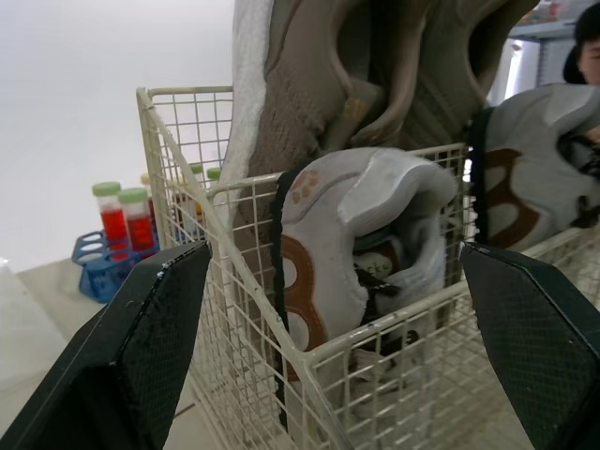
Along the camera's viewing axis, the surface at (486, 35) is 230 millimetres out.
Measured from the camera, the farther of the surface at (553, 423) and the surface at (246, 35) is the surface at (246, 35).
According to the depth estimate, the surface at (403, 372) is 148 millimetres from the camera.
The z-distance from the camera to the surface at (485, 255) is 92 millimetres.
